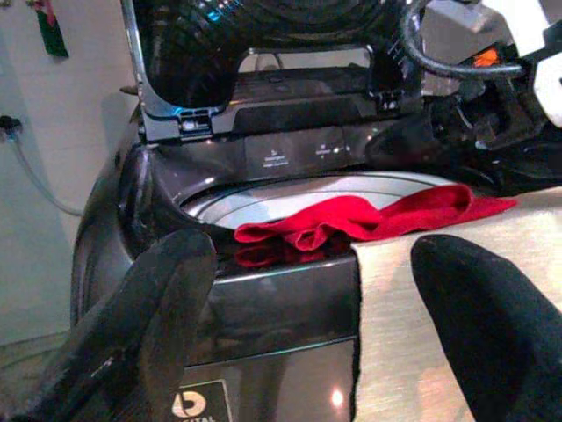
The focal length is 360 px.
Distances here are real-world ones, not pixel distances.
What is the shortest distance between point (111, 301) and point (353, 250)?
6.42 inches

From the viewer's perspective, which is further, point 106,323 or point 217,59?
point 217,59

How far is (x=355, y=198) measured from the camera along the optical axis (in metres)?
0.260

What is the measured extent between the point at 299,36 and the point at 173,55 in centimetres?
17.0

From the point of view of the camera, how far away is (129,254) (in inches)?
8.08

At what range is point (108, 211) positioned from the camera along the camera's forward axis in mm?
235

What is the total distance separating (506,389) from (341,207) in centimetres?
19.5

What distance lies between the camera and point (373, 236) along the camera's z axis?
0.748 feet

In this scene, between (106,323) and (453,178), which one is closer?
(106,323)

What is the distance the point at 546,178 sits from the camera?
39.2 cm

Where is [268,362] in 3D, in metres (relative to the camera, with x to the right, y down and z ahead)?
(-0.011, 0.088, 0.211)

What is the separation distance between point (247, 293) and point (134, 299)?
5.40 inches

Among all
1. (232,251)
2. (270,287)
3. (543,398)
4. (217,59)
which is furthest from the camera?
(217,59)

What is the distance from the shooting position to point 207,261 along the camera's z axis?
97 mm

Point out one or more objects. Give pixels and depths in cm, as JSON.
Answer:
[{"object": "white logo", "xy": [195, 404], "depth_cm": 21.1}, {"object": "lid", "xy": [264, 44], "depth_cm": 47.1}]

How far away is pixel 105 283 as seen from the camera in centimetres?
20.0

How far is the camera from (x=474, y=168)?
51.3 centimetres

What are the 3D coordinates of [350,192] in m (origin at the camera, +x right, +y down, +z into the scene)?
(0.120, -0.040, 0.665)
